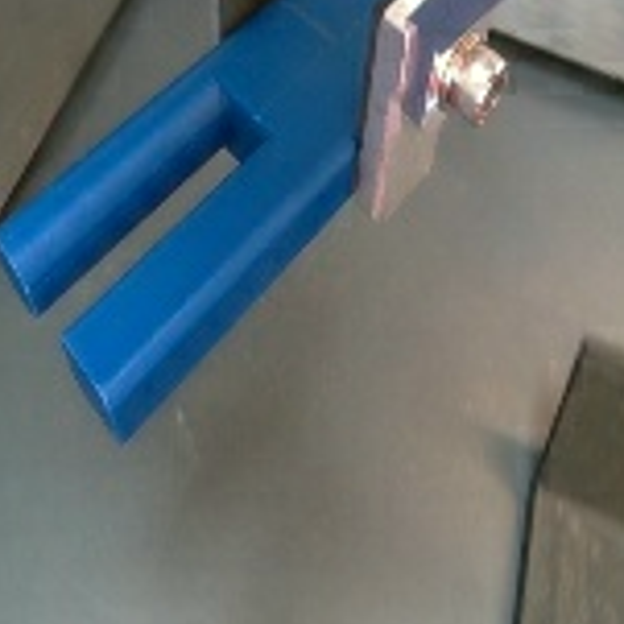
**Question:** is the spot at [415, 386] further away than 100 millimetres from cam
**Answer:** yes

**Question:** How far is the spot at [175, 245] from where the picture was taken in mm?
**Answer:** approx. 127 millimetres

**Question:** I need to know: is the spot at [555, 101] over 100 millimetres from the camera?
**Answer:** yes

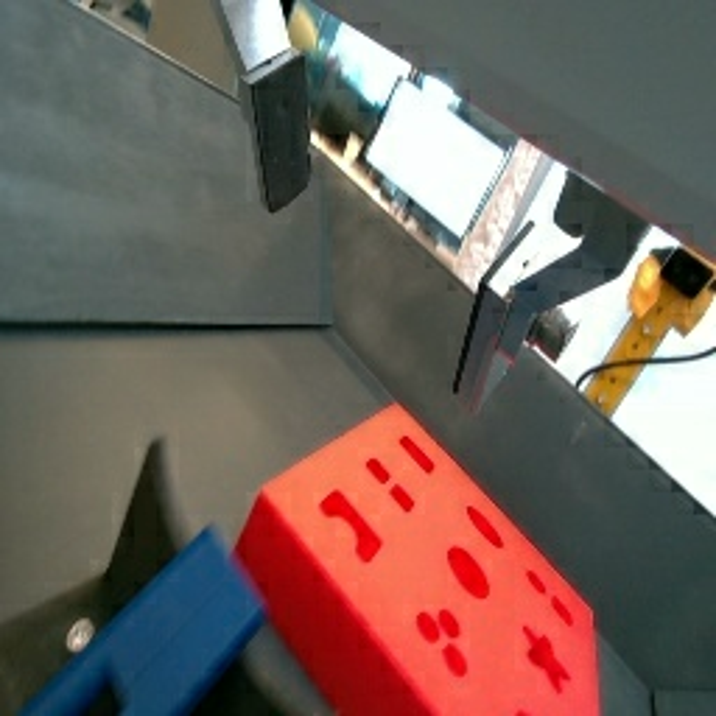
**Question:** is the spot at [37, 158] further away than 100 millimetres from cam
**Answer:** yes

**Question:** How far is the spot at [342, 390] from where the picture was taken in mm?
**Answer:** approx. 528 millimetres

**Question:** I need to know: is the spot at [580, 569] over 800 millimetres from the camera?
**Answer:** no

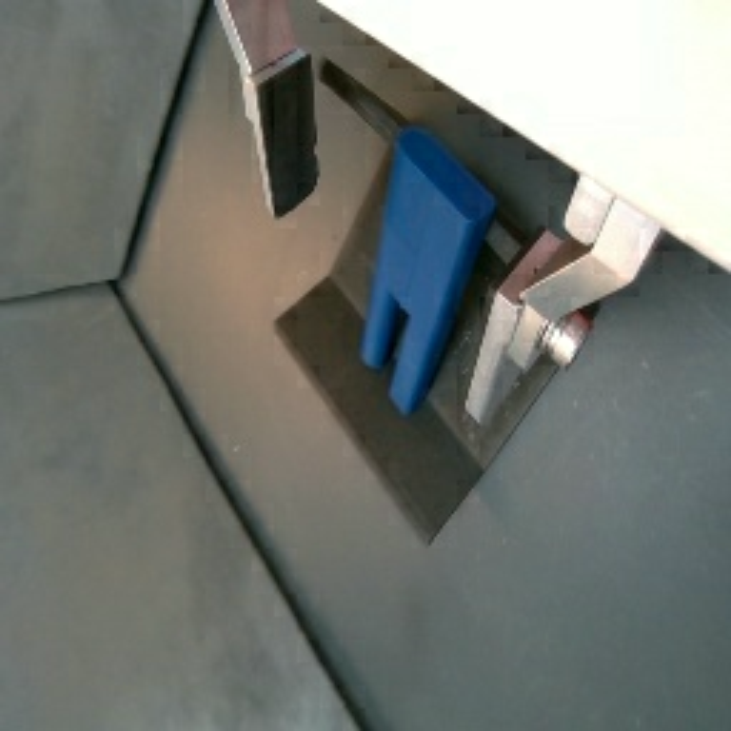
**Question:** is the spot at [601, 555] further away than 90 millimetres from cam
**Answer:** yes

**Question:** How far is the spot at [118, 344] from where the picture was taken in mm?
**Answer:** approx. 365 millimetres

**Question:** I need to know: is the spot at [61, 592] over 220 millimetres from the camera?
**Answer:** yes

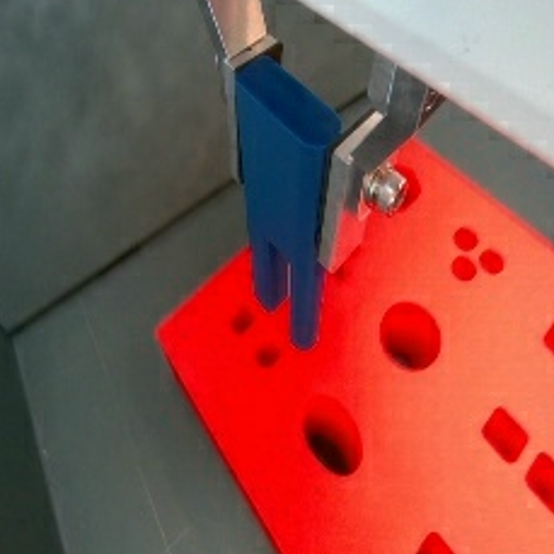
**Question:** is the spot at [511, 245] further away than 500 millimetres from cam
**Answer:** no

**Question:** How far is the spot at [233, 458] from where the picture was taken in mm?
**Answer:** approx. 203 millimetres

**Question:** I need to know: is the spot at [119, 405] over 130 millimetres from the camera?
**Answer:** yes

